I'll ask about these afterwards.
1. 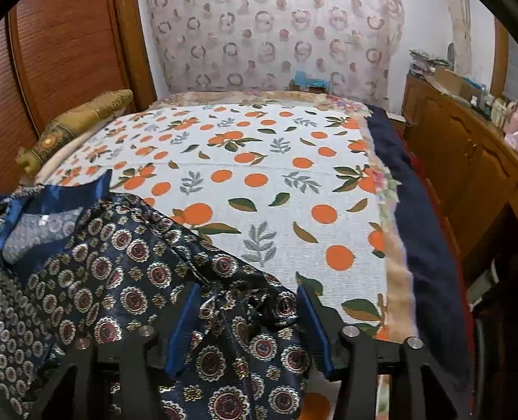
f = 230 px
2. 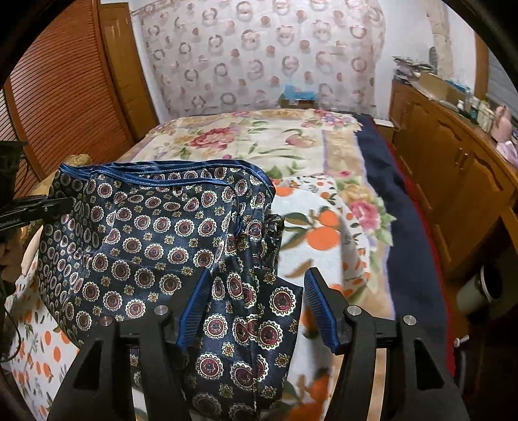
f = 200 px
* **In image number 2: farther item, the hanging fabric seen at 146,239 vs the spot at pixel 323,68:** spot at pixel 323,68
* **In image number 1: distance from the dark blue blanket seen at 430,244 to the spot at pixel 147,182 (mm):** 591
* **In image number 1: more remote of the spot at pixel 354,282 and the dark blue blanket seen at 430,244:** dark blue blanket seen at 430,244
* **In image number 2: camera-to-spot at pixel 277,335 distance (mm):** 101
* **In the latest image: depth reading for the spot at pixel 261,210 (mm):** 151
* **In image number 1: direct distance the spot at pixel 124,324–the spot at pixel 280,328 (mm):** 89
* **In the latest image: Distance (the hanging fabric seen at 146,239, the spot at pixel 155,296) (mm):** 52
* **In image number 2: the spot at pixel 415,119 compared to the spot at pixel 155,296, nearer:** spot at pixel 155,296
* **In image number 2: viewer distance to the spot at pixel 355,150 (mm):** 713
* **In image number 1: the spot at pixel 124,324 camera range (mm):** 102
